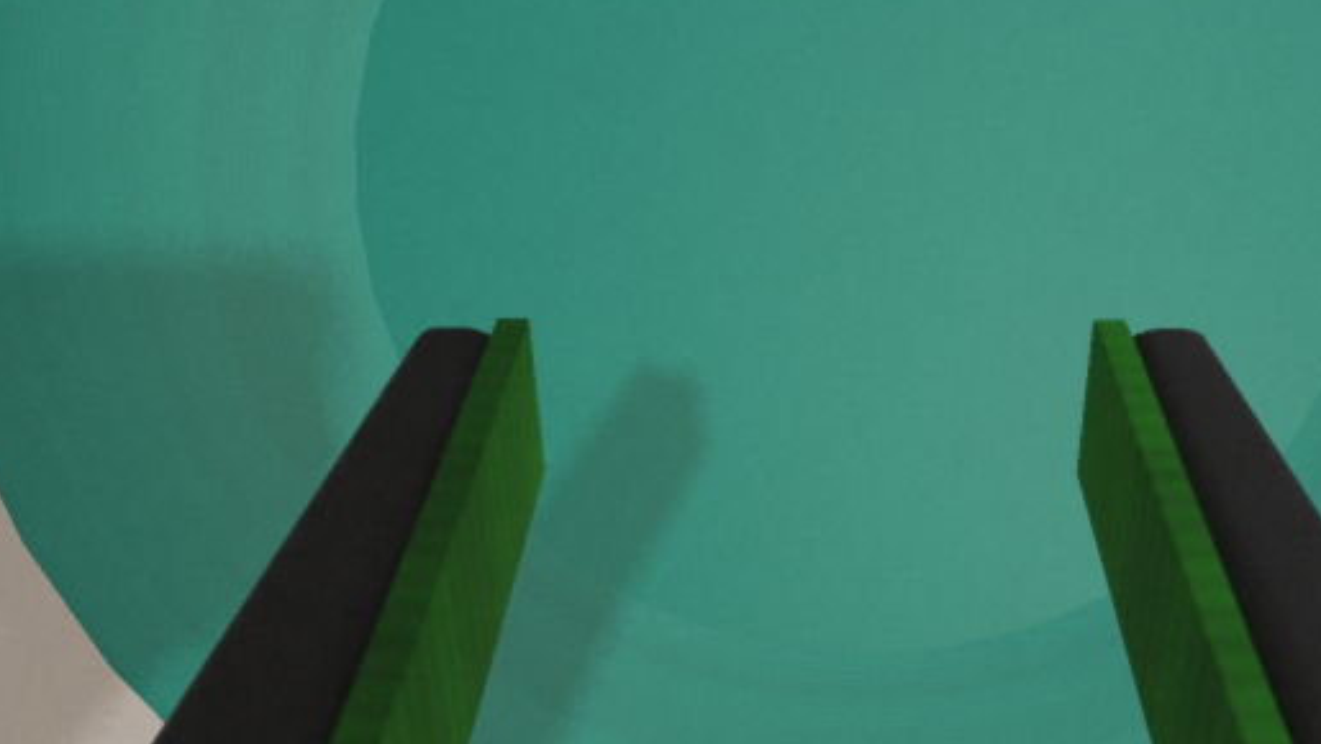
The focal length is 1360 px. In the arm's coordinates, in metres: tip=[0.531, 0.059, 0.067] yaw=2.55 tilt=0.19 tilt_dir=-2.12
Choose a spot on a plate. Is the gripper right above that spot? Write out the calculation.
Plate: at (811, 126)
Where the gripper would land: (817, 114)
Error right in the picture ~ -0.001 m
Error up in the picture ~ -0.002 m
Picture right, in the arm's axes = (cos(yaw), sin(yaw)) = (cos(2.55), sin(2.55)) = (-0.830, 0.558)
Picture up, in the arm's axes = (-sin(yaw), cos(yaw)) = (-0.558, -0.830)
Move = error right * picture right + error up * picture up = -0.001 * (-0.830, 0.558) + (-0.002) * (-0.558, -0.830) = (0.002, 0.001) m
Goal = tip + move = (0.531, 0.059) + (0.002, 0.001) = (0.533, 0.060) m
Distance to move = sqrt(0.002**2 + 0.001**2) = 0.002 m
Lined up (within 0.02 m)? 0.002 < 0.02, so yes
